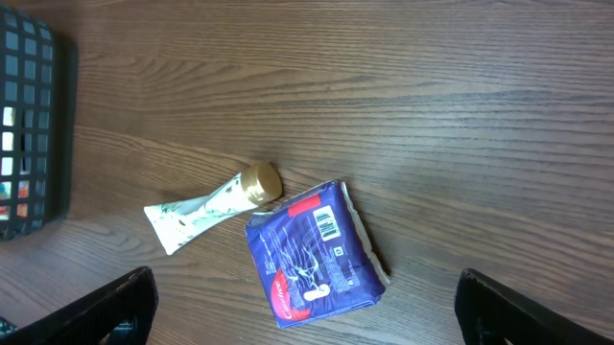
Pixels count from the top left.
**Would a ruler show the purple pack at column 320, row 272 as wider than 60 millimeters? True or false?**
True

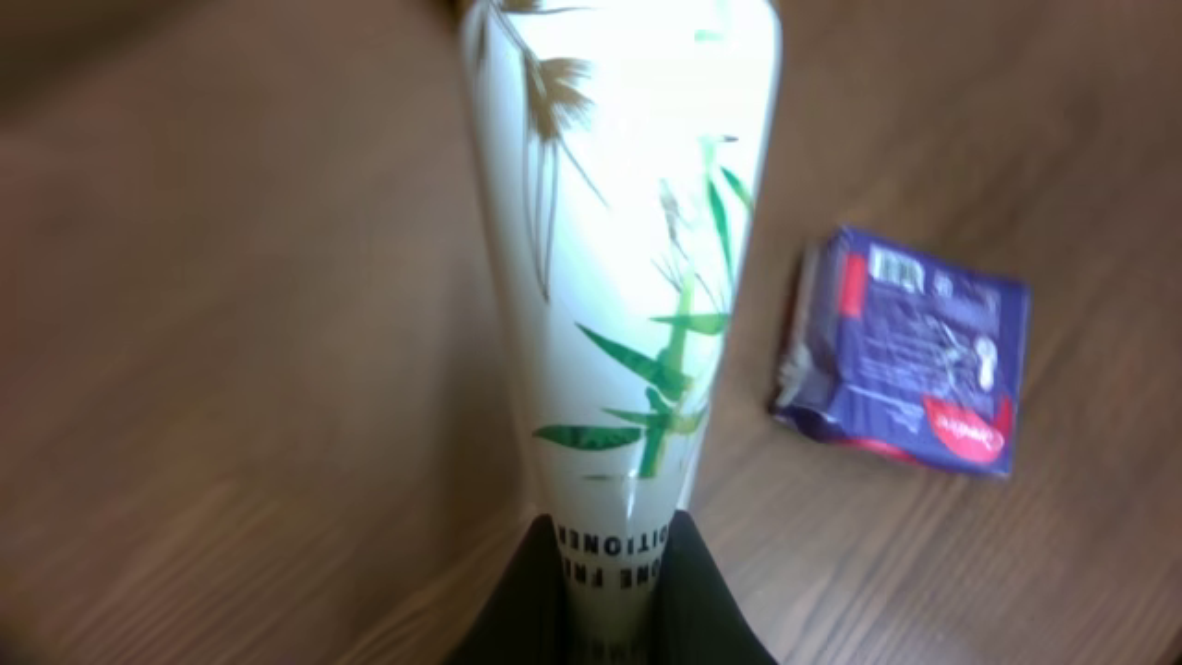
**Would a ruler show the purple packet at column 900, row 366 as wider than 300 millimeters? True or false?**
False

